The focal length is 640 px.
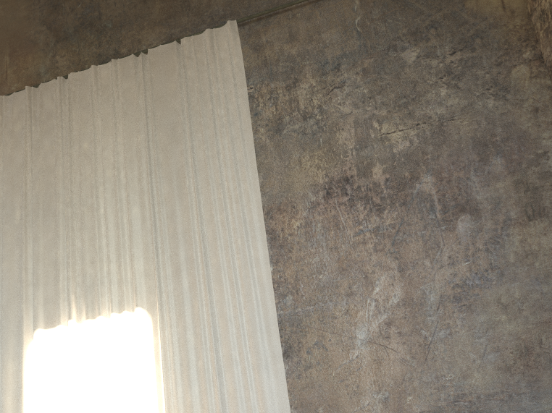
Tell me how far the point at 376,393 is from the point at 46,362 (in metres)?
4.62

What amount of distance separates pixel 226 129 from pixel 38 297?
3655mm

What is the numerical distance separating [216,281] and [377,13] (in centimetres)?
454

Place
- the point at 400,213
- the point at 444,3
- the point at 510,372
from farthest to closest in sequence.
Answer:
1. the point at 444,3
2. the point at 400,213
3. the point at 510,372

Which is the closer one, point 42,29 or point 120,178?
point 120,178

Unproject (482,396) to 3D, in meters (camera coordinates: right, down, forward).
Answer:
(2.39, 2.17, 7.12)

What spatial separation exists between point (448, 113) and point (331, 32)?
87.8 inches

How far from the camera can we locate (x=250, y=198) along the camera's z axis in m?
8.87

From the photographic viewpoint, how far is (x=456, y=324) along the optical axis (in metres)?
7.55

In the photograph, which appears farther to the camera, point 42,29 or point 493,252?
point 42,29

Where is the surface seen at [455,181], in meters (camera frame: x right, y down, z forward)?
(2.29, -0.30, 8.33)

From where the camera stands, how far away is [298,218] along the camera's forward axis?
872 centimetres

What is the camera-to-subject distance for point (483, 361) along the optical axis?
287 inches

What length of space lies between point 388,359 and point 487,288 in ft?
4.78

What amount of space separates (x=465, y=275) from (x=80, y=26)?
7703 millimetres

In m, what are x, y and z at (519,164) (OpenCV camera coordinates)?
(3.04, -0.51, 8.19)

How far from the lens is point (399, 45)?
942 centimetres

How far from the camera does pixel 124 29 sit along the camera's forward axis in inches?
435

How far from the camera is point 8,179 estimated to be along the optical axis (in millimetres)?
10208

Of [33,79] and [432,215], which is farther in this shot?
[33,79]

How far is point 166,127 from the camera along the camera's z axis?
975cm

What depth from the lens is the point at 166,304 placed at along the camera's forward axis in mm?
8553

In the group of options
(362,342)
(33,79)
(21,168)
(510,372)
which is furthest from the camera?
(33,79)
